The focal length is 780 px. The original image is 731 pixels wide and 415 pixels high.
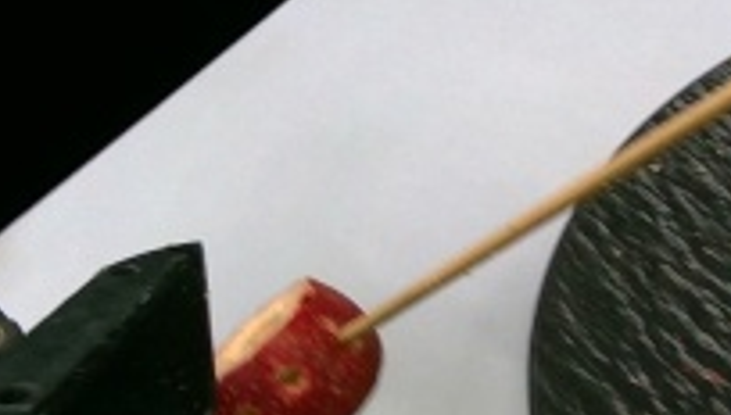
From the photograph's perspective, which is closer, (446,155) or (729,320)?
(729,320)

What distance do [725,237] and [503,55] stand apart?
15.7cm

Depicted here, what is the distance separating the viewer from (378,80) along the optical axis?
36.9 cm

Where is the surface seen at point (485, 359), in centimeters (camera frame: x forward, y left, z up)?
(22.4, -3.5, -4.5)

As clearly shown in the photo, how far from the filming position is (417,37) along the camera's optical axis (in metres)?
0.38

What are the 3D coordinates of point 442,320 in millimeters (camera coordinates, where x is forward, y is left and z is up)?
(245, -25, -36)

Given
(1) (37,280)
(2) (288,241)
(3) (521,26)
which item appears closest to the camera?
(2) (288,241)

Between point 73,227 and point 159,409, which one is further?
point 73,227

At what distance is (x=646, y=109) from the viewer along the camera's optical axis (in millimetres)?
261

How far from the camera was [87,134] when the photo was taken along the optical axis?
1.15 metres

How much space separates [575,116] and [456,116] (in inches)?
2.17

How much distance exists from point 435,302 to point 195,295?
159mm

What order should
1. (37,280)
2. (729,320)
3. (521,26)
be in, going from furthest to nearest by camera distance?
(37,280) > (521,26) > (729,320)

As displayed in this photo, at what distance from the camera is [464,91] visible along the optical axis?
326 mm

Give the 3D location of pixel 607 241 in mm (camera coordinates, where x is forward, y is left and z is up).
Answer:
(203, -65, -9)

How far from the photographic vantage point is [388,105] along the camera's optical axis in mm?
349

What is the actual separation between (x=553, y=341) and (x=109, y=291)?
0.13 metres

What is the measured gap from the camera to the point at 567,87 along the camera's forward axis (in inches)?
11.51

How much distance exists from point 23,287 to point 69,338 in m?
0.36

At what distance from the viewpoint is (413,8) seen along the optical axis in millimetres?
402

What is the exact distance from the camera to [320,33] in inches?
17.18
